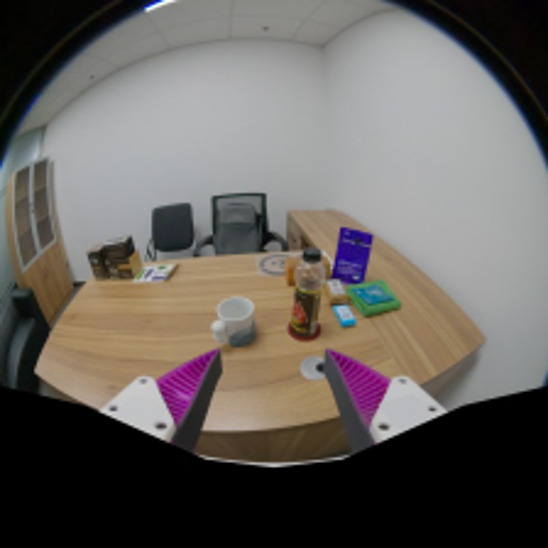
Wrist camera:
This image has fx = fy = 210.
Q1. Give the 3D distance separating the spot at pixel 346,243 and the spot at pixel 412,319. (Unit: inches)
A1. 13.7

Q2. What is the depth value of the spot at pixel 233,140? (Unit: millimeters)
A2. 1566

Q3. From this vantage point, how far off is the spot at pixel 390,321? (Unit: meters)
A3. 0.573

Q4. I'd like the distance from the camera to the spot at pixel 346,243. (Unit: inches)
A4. 28.1

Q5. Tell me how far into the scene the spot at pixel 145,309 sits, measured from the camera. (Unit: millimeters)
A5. 603

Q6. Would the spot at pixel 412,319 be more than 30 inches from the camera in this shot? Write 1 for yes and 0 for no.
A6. 0

